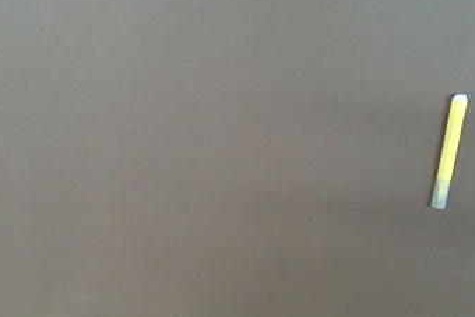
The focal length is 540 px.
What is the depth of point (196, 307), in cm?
69.2
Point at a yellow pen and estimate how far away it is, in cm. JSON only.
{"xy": [458, 104], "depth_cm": 58.6}
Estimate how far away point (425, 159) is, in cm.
61.7
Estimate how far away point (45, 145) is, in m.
0.624
